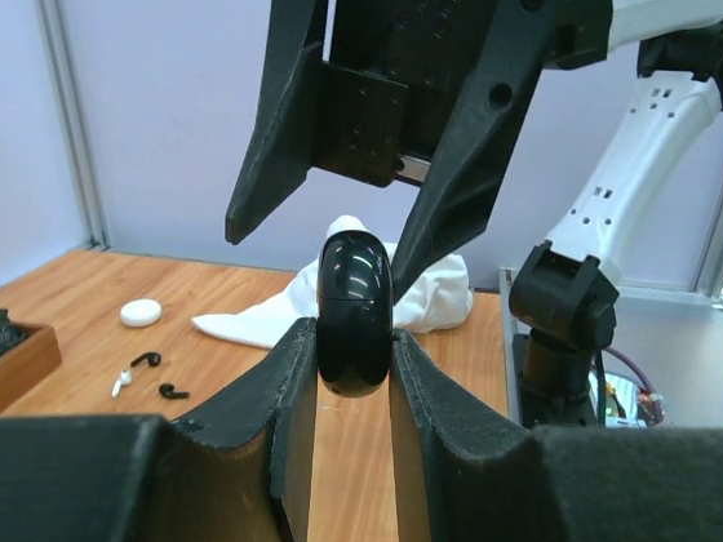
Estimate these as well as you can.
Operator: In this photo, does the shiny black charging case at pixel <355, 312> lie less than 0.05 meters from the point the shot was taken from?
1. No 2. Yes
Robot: 1.
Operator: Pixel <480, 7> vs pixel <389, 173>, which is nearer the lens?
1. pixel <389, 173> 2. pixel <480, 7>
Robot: 2.
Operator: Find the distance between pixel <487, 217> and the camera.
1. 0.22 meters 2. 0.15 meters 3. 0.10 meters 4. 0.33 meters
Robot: 1.
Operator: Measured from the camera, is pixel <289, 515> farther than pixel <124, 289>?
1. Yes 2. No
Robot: 2.
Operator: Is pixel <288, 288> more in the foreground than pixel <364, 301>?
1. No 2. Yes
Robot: 1.
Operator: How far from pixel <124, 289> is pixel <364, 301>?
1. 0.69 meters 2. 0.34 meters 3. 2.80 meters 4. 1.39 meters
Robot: 1.
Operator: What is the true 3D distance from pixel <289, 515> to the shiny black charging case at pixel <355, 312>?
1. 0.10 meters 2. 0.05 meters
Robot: 2.
